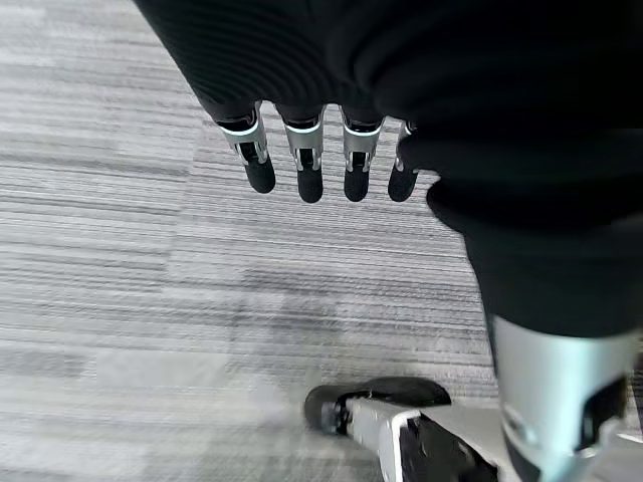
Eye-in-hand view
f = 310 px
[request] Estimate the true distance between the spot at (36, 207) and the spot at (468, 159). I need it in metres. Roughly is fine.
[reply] approximately 0.61 meters
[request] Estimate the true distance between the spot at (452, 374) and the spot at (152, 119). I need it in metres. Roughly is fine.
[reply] approximately 0.61 meters
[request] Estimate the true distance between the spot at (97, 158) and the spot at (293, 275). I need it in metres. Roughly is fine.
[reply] approximately 0.36 meters
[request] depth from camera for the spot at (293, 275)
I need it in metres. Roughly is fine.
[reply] approximately 0.46 meters
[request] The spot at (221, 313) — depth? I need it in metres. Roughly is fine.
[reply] approximately 0.44 meters
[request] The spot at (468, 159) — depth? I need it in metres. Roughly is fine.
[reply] approximately 0.06 meters
